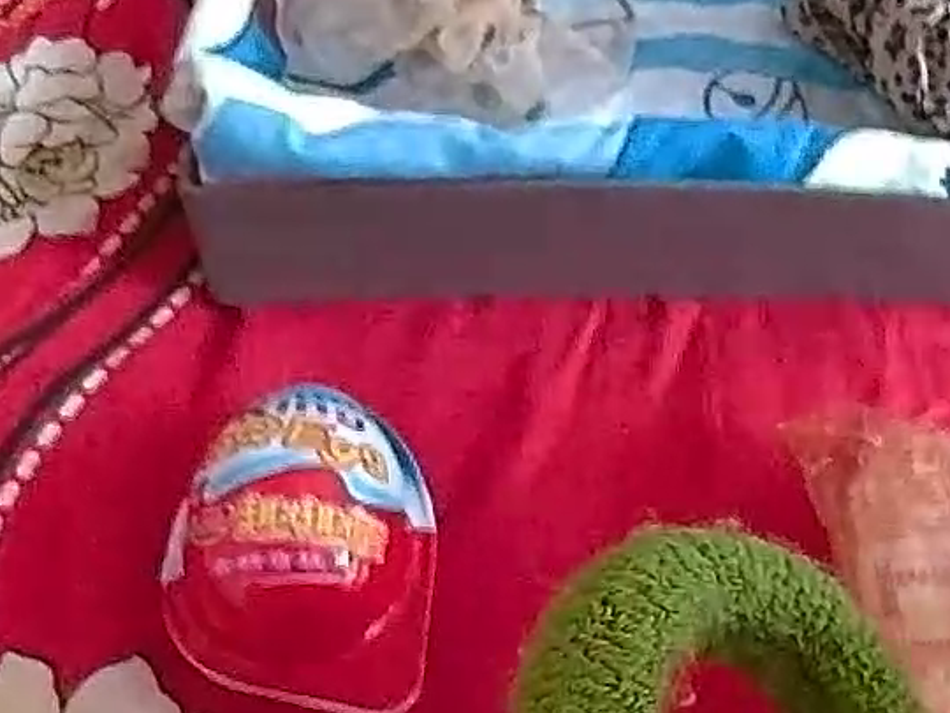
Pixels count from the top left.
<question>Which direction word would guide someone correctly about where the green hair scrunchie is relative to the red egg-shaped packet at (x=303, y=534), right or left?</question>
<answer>right</answer>
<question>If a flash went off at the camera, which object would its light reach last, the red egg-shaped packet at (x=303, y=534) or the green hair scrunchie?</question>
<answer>the red egg-shaped packet</answer>
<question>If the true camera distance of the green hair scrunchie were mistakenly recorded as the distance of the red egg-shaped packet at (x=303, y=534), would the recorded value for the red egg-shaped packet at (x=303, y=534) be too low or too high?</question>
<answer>too low</answer>
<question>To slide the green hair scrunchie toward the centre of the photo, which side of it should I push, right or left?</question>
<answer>right</answer>
